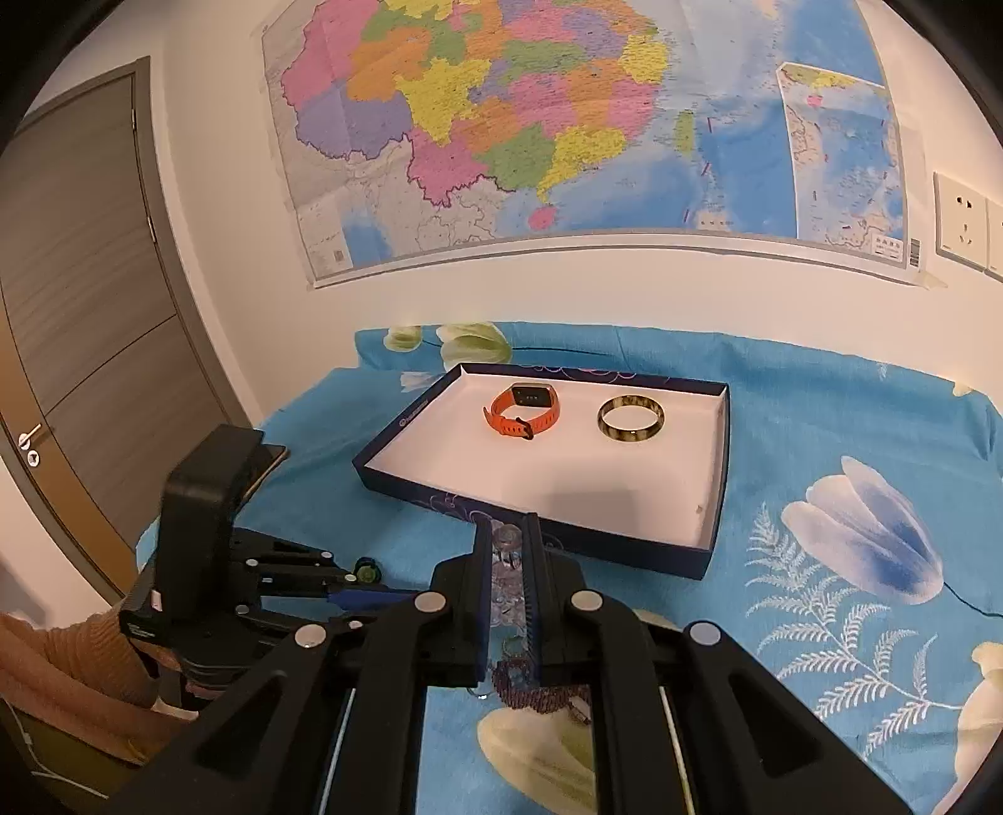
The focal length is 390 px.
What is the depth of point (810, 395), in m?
0.301
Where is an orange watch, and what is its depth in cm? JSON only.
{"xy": [520, 394], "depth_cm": 38.6}
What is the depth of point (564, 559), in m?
0.101
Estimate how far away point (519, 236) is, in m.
0.412
